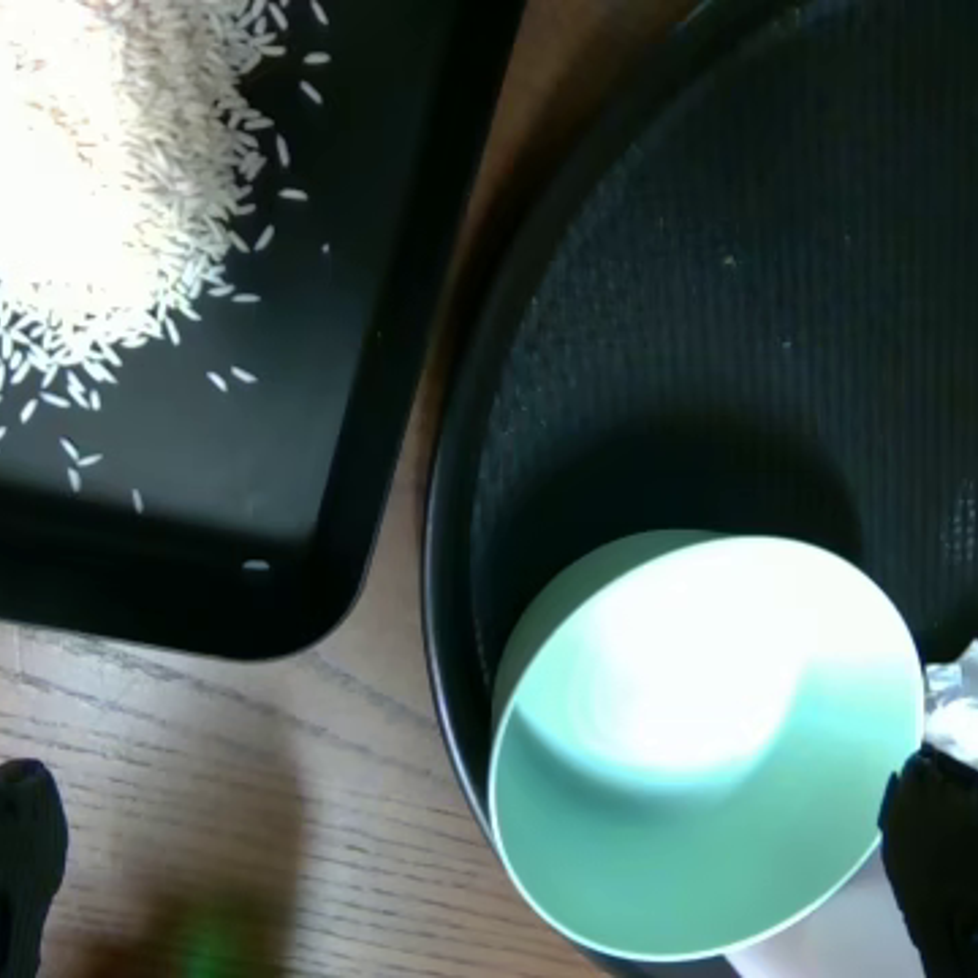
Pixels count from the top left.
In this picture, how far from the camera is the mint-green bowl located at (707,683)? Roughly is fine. Roughly 27 centimetres from the viewpoint.
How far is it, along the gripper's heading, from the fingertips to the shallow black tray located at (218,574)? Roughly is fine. I'd say 13 centimetres.
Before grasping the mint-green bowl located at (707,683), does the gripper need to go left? No.
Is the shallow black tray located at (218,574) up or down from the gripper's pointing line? It's down.
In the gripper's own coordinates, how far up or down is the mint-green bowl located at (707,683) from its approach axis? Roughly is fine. Shift 10 centimetres down.
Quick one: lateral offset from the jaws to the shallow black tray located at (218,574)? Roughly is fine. It's 7 centimetres left.
